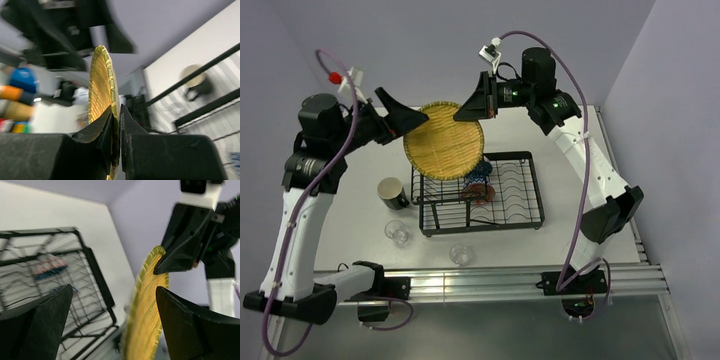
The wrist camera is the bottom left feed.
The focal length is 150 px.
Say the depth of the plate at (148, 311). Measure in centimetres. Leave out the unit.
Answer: 20
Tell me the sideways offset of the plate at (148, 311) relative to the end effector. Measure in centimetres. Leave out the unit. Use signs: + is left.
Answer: -5
